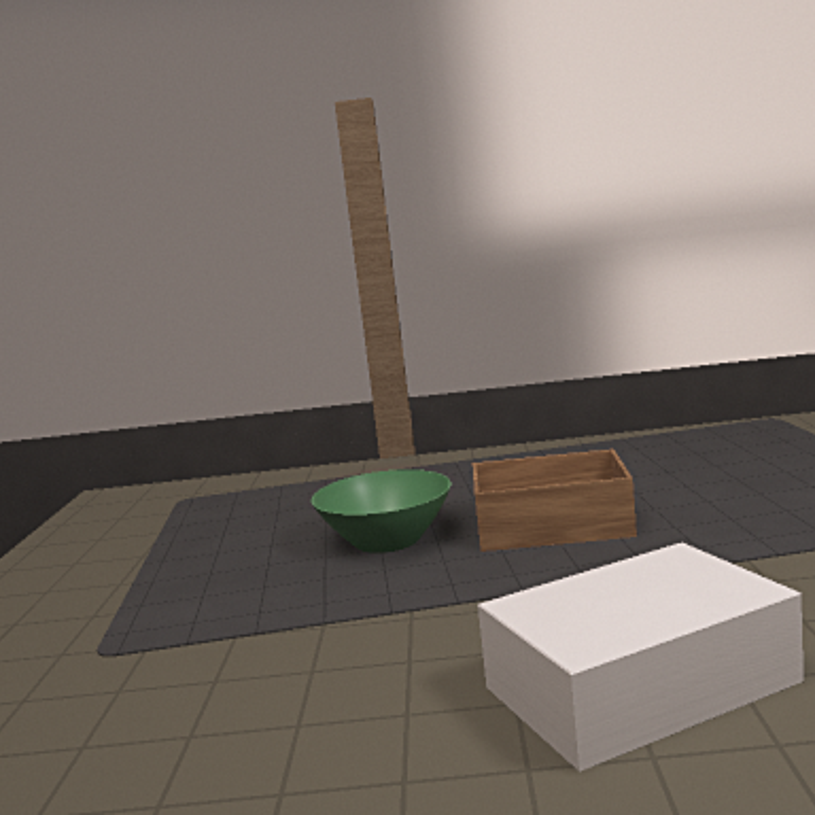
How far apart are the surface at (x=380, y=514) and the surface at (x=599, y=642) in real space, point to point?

about 0.267 m

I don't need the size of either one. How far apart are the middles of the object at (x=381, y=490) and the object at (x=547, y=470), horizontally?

about 0.131 m

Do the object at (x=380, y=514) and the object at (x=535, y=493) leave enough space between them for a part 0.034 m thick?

no

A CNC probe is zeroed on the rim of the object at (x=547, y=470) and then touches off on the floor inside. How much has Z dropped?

about 0.043 m

